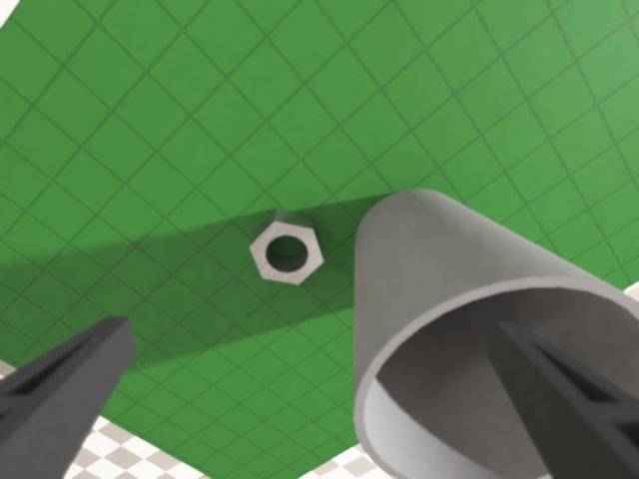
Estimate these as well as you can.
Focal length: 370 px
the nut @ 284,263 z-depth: 19.1 cm
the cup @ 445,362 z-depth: 16.5 cm
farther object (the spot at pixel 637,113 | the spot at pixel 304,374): the spot at pixel 304,374
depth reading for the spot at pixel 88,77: 15.6 cm
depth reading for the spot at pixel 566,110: 17.0 cm
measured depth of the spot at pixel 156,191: 17.9 cm
